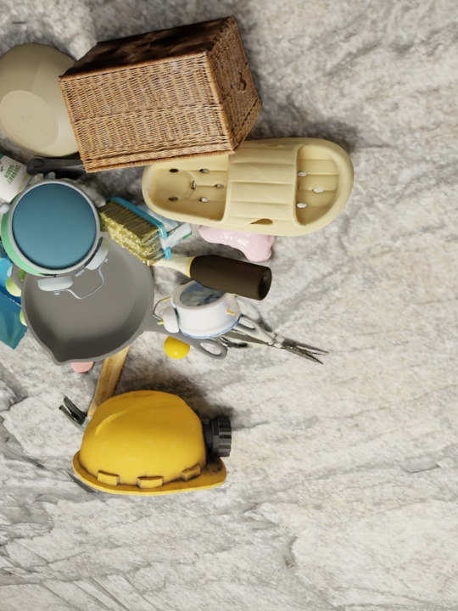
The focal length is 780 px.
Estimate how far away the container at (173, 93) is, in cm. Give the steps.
Edges: (68, 115), (252, 79)
Actual size parallel to the image plane ≈ 20.5 cm
Size in the image = √((252 − 68)² + (115 − 79)²) = 187 px
Depth = focal length × actual size / size in the image = 780 × 20.5 / 187 = 85.5 cm
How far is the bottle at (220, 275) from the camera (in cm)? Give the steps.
Edges: (154, 262), (269, 291)
Actual size parallel to the image plane ≈ 15.9 cm
Size in the image = √((269 − 154)² + (291 − 262)²) = 119 px
Depth = focal length × actual size / size in the image = 780 × 15.9 / 119 = 104.2 cm
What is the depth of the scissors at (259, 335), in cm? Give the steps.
Edges: (222, 335), (326, 354)
Actual size parallel to the image plane ≈ 15.4 cm
Size in the image = √((326 − 222)² + (354 − 335)²) = 106 px
Depth = focal length × actual size / size in the image = 780 × 15.4 / 106 = 113.3 cm
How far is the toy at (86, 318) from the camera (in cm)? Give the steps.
Edges: (22, 307), (150, 307)
Actual size parallel to the image plane ≈ 19.2 cm
Size in the image = 150 − 22 = 128 px
Depth = focal length × actual size / size in the image = 780 × 19.2 / 128 = 117.0 cm
